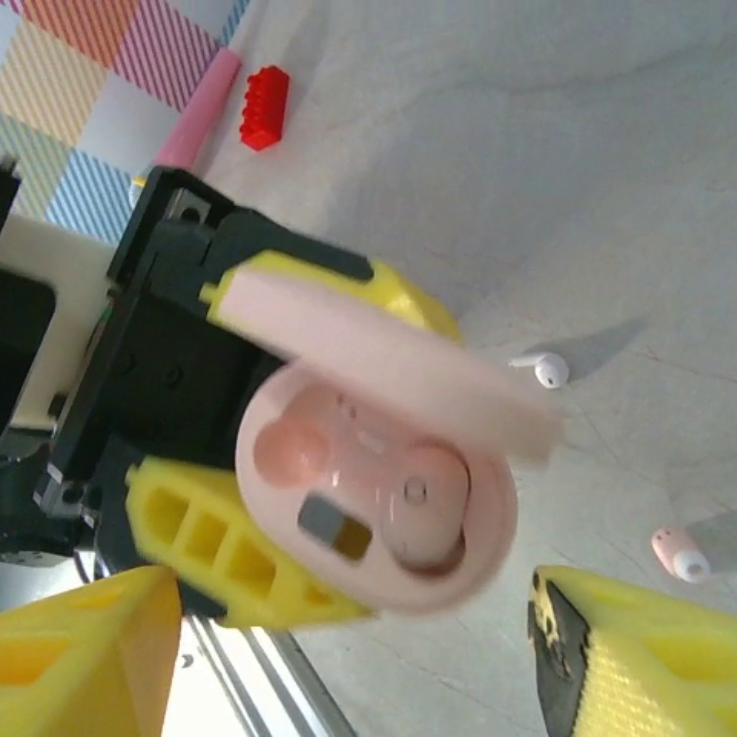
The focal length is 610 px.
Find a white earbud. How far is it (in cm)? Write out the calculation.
Location: (550, 370)
Edges: (526, 355), (567, 381)
Size in the image = √((567 − 526)² + (381 − 355)²) = 49 px
Actual size ≈ 2.5 cm
Distance from the camera = focal length × actual size ÷ size in the image = 610 × 2.5 ÷ 49 = 31.1 cm
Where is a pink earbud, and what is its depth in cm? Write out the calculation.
Location: (680, 558)
Edges: (663, 567), (696, 544)
Size in the image = √((696 − 663)² + (567 − 544)²) = 40 px
Actual size ≈ 1.5 cm
Distance from the camera = focal length × actual size ÷ size in the image = 610 × 1.5 ÷ 40 = 22.9 cm
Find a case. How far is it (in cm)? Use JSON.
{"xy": [373, 492], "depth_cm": 11.3}
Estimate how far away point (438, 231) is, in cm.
37.1
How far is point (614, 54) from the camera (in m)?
0.317
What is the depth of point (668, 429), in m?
0.260
